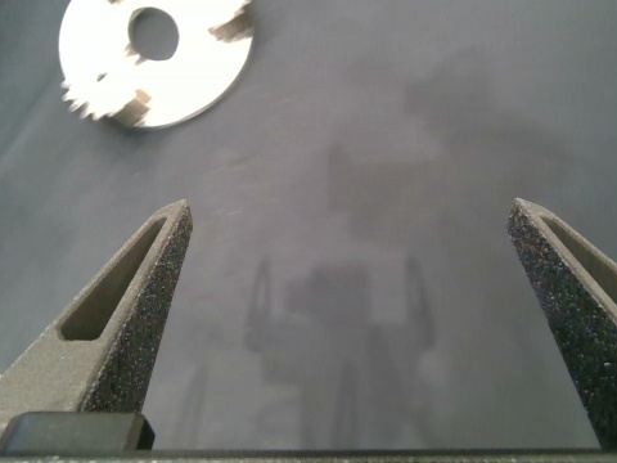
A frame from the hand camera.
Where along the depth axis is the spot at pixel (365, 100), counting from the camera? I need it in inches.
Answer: The camera is 12.4 in from the spot at pixel (365, 100).
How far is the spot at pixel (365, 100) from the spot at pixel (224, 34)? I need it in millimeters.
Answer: About 121 mm apart.
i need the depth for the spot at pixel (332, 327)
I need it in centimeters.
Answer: I'd say 30.2 cm.
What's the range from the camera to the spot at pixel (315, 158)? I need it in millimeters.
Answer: The camera is 314 mm from the spot at pixel (315, 158).
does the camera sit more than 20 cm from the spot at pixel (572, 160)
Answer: Yes.
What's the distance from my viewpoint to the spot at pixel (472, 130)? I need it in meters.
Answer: It's about 0.309 m away.
